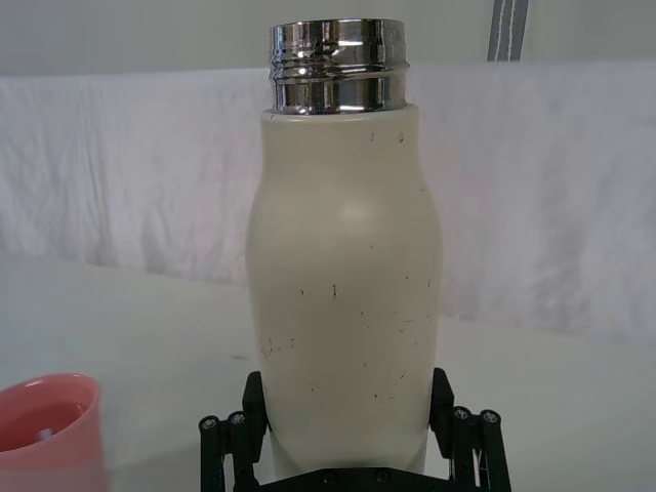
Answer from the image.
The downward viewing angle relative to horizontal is 18°.
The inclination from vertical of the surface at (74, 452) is 7°.
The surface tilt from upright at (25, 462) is 10°.
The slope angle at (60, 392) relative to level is 78°.
